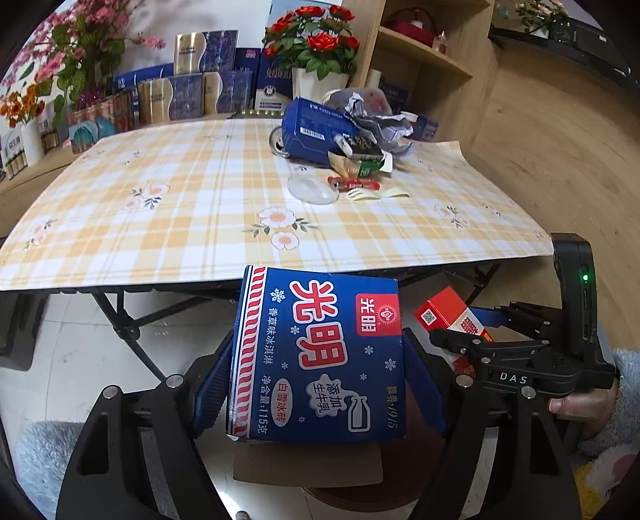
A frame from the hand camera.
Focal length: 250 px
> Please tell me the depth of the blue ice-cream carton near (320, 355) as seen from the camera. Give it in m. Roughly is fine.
Around 0.10 m
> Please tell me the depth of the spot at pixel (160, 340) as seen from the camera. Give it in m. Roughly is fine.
Around 0.58 m
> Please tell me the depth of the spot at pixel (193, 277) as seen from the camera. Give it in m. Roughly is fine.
Around 0.18 m
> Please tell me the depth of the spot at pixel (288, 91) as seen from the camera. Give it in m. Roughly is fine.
Around 0.75 m
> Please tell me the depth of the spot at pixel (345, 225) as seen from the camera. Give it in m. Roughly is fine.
Around 0.26 m
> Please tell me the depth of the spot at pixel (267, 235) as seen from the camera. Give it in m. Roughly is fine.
Around 0.23 m
